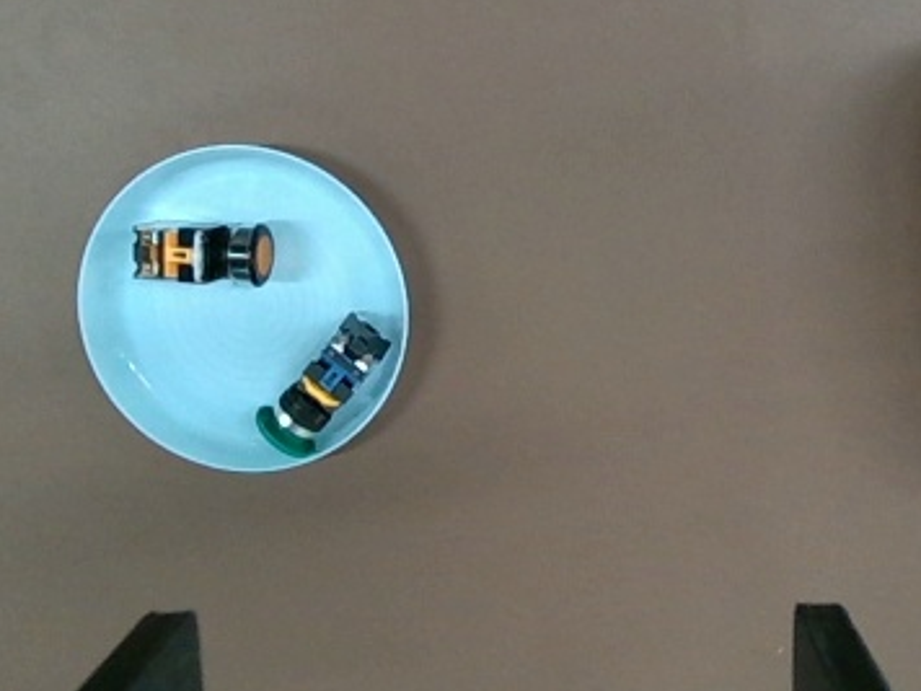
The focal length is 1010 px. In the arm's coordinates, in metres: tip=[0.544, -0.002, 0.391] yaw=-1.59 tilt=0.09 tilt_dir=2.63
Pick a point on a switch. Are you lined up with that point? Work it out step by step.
Switch: pixel (200, 252)
Where the gripper would land: (577, 241)
Offset right in the picture: about -0.195 m
Offset up in the picture: about 0.004 m
Picture right, in the arm's axes = (cos(yaw), sin(yaw)) = (cos(-1.59), sin(-1.59)) = (-0.019, -1.000)
Picture up, in the arm's axes = (-sin(yaw), cos(yaw)) = (1.000, -0.019)
Move = offset right * picture right + offset up * picture up = -0.195 * (-0.019, -1.000) + 0.004 * (1.000, -0.019) = (0.008, 0.195) m
Goal = tip + move = (0.544, -0.002) + (0.008, 0.195) = (0.552, 0.193) m
Length of the move = sqrt(0.008^2 + 0.195^2) = 0.195 m
Lined up (within 0.02 m)? 0.195 >= 0.02, so no
